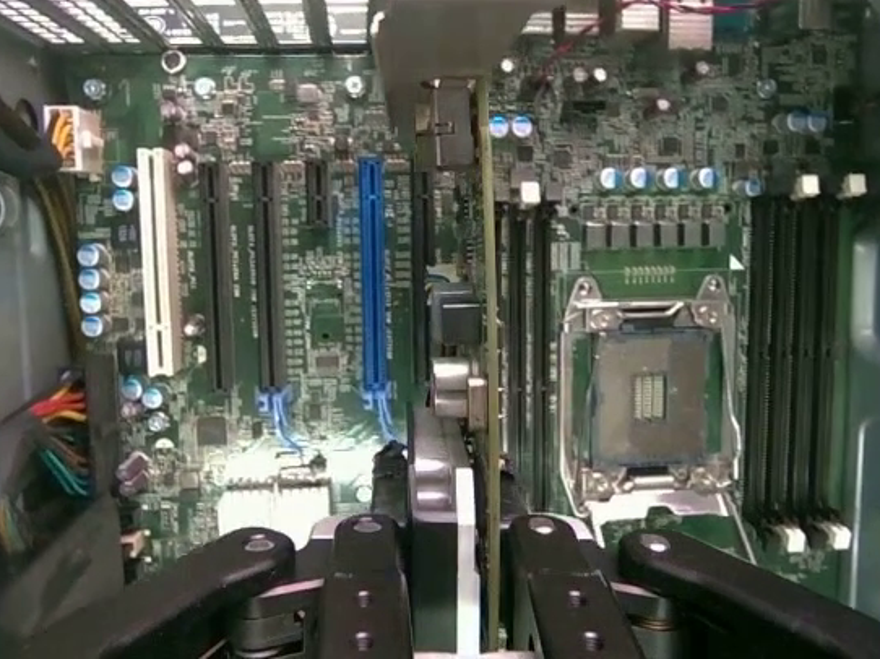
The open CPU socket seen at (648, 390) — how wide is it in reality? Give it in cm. The span of the open CPU socket seen at (648, 390) from edge to edge is 8 cm.
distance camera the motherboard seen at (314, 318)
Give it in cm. The motherboard seen at (314, 318) lies at roughly 26 cm from the camera.
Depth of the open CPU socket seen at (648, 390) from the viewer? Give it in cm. The camera sees the open CPU socket seen at (648, 390) at a depth of 27 cm.
